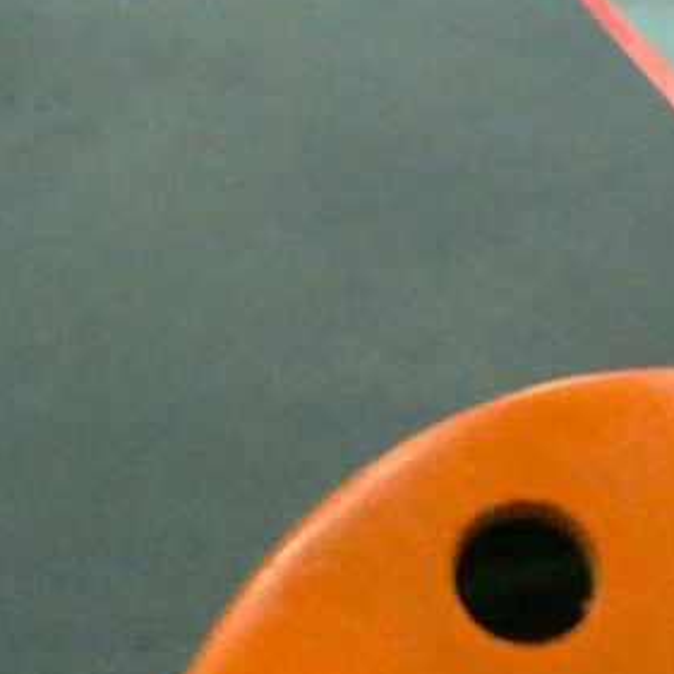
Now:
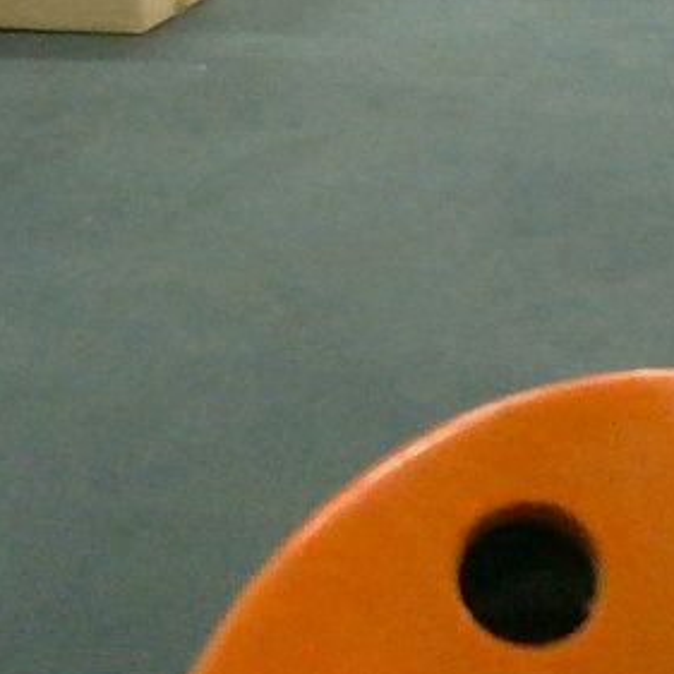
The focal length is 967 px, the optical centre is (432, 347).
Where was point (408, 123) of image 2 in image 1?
[194, 90]
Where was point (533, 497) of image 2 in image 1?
moved
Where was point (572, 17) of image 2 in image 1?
out of view
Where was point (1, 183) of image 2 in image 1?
out of view
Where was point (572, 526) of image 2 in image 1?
on the gripper
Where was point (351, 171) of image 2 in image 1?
[137, 157]
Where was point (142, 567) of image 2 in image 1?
out of view
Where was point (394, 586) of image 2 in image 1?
moved
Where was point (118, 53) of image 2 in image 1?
out of view
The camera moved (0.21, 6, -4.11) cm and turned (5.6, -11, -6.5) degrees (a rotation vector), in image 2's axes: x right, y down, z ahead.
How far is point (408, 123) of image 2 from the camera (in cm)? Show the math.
Match in image 1: (194, 90)
Lens distortion: small
Without the rotation = (194, 90) rotated by (-5.6, 11, 6.5) degrees = (411, 180)
Shift in y = 180 − 123 = 57 px
Pixels from centre = 180 − 347 = -167 px
Depth = (focal length × move down − pixels from centre × move ahead) ÷ shift = (967 × 6 − (-167) × (-4.11)) ÷ 57 = (5802 − 686.37) ÷ 57 = 5115.63 ÷ 57 = 89.7 cm
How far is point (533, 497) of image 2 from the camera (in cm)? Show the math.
Match in image 1: it moved, so can't triangulate
Depth by eye ≈ 8.2 cm
